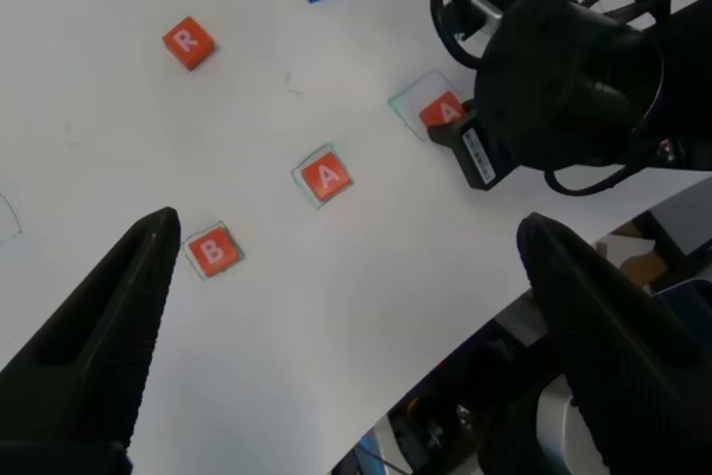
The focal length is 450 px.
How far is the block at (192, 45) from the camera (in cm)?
33.8
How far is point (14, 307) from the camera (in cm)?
34.9
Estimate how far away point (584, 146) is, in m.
0.202
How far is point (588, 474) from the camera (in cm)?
36.7
